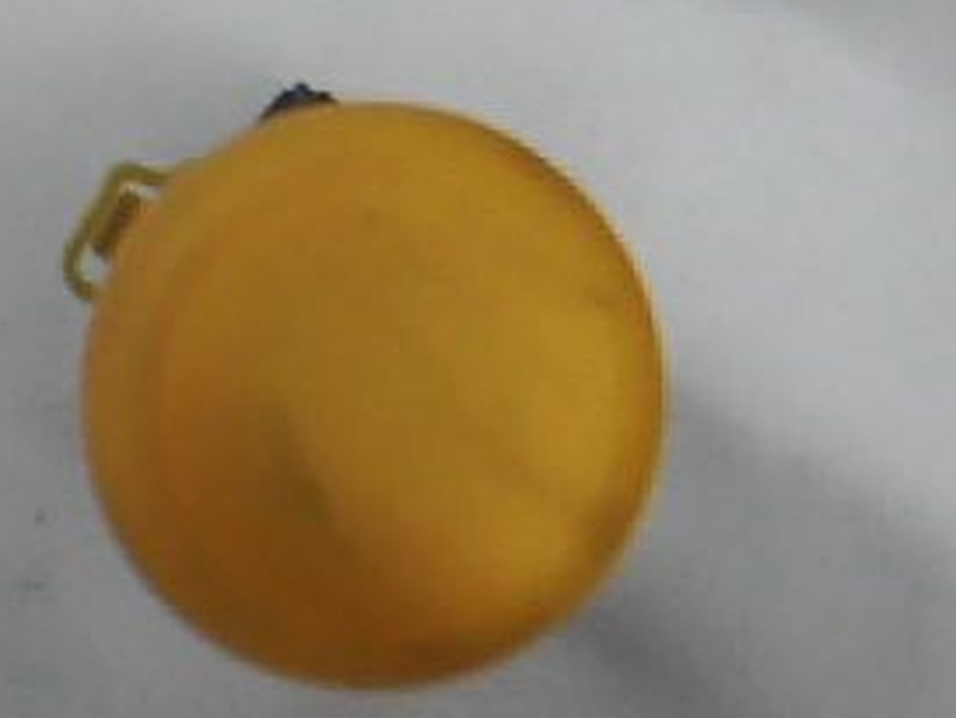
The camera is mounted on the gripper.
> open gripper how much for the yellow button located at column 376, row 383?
0.038 meters wide.
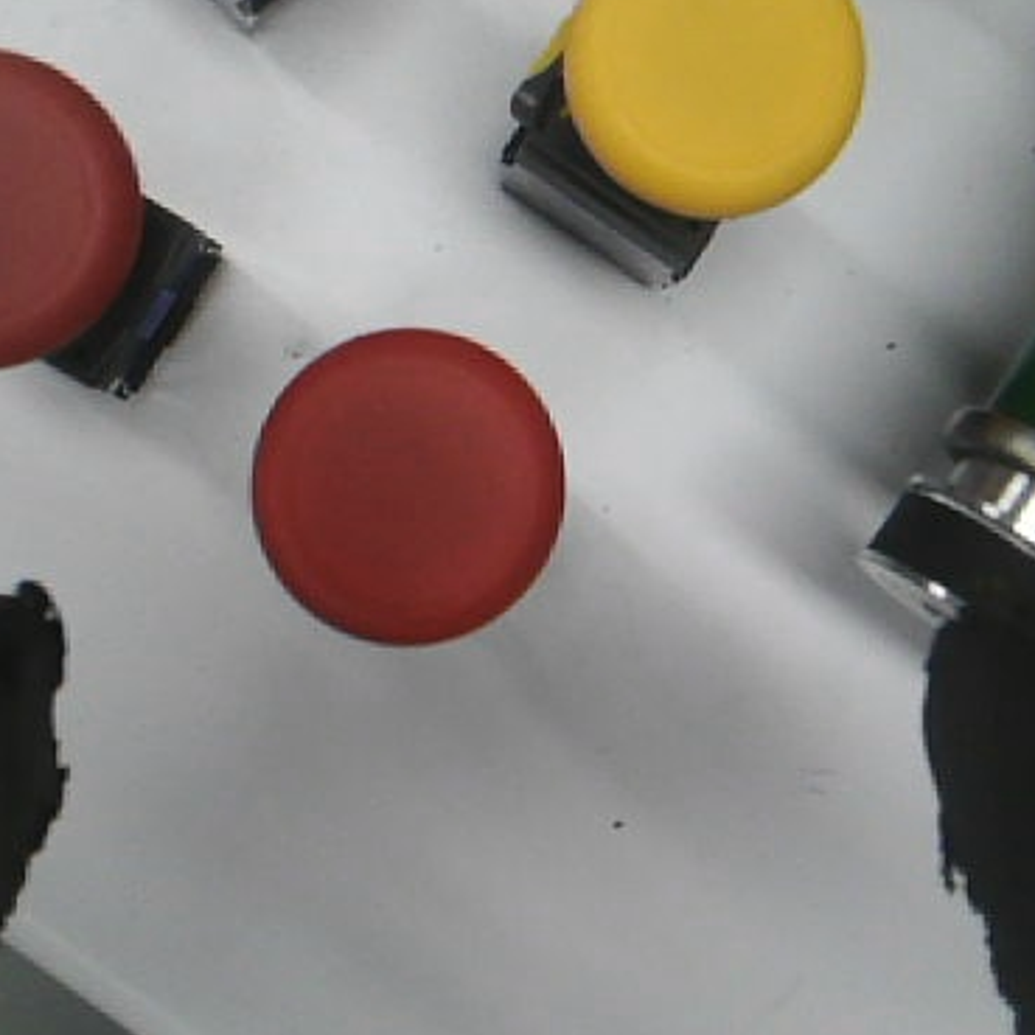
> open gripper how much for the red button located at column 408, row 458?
0.037 meters wide.
